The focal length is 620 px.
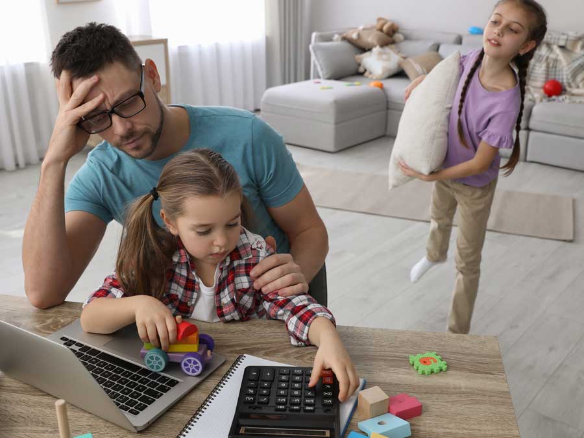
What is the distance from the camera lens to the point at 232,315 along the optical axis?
110 centimetres

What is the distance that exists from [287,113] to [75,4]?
64.0 inches

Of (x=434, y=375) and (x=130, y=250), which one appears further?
(x=130, y=250)

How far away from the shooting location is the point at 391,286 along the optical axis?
2.63 m

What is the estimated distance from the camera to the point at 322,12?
5992 millimetres

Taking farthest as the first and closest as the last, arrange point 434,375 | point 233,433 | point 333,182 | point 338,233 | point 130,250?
point 333,182
point 338,233
point 130,250
point 434,375
point 233,433

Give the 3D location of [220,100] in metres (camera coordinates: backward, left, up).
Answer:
(-5.35, 0.62, 1.02)

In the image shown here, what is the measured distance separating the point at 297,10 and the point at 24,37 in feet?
8.60

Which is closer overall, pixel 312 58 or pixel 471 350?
pixel 471 350

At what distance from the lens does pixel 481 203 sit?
2118 millimetres

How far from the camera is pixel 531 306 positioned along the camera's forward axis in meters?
2.46

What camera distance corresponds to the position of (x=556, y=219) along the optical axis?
10.7 feet

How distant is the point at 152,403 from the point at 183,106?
0.76 m

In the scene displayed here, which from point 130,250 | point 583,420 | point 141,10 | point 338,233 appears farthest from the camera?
point 141,10

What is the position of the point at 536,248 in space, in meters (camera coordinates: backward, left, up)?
(-2.95, -1.15, -0.14)

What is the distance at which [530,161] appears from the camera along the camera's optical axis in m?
4.21

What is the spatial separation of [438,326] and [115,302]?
1.59m

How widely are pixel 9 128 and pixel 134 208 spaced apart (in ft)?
10.9

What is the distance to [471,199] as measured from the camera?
84.0 inches

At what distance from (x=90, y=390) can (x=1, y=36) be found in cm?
374

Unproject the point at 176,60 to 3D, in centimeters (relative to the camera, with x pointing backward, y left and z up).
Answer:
(-493, 91, 126)

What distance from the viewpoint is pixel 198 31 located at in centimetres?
505

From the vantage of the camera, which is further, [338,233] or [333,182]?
[333,182]
